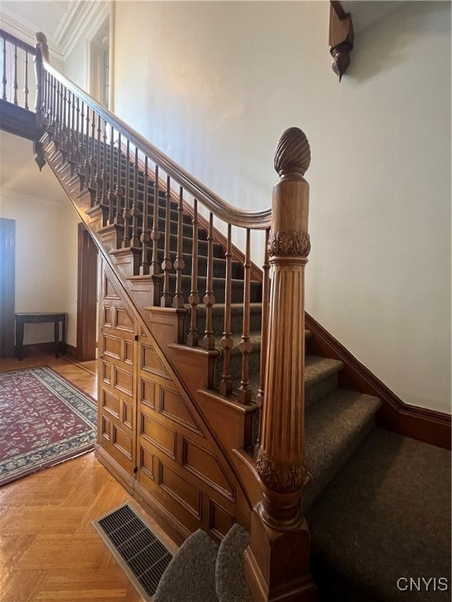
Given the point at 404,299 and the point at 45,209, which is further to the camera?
the point at 45,209

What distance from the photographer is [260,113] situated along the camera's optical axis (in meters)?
2.20

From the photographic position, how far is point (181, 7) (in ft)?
9.30

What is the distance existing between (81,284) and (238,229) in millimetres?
3285

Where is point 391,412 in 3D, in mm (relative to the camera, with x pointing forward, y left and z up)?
(1563, -977, -662)

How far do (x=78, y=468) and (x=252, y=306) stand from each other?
168 cm

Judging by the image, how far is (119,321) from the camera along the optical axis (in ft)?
5.75

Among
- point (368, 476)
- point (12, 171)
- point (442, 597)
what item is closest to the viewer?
point (442, 597)

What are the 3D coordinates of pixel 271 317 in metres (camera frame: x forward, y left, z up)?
(0.80, -0.14, -0.05)

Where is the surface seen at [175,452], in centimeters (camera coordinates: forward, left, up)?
(135, 26, -77)

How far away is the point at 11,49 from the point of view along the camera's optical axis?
401 centimetres

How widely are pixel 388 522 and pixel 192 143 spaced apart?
10.4 ft

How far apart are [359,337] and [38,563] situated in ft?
6.59

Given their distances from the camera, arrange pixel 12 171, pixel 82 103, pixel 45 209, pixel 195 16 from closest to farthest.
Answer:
1. pixel 82 103
2. pixel 195 16
3. pixel 12 171
4. pixel 45 209

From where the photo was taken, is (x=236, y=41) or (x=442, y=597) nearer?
(x=442, y=597)

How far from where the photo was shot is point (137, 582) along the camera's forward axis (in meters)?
1.13

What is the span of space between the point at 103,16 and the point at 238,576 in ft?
20.9

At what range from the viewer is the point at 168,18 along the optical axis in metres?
2.97

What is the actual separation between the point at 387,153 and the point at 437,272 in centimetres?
77

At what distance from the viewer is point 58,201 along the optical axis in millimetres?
4875

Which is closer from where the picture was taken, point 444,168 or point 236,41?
point 444,168

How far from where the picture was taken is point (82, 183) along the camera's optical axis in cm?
216

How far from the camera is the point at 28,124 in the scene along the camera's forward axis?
2867mm
